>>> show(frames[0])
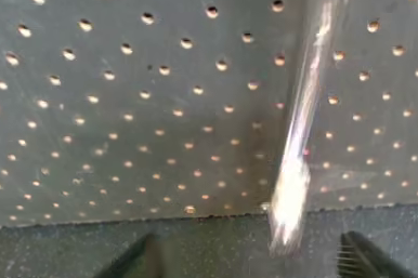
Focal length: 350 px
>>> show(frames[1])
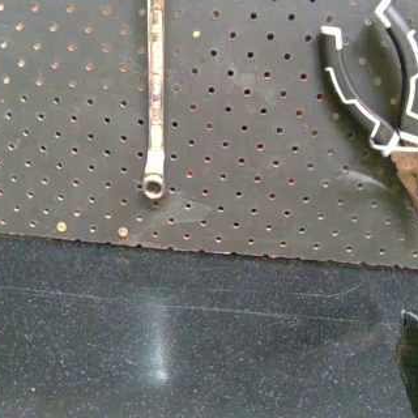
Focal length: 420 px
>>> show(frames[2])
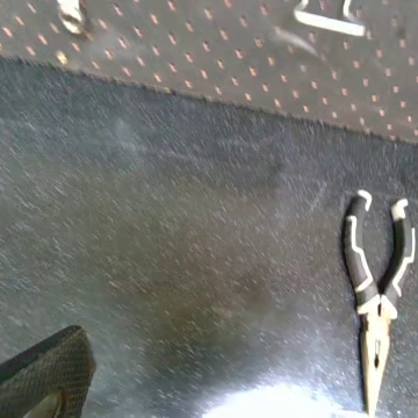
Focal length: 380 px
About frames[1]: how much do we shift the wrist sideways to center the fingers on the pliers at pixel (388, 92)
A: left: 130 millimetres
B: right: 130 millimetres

B

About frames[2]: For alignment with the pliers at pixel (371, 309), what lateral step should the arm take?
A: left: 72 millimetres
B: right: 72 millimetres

B

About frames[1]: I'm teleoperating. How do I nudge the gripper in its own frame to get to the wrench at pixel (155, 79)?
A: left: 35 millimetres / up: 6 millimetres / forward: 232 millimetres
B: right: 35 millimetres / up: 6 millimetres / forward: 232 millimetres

A

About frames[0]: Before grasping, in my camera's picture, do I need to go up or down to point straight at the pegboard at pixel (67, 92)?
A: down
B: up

B

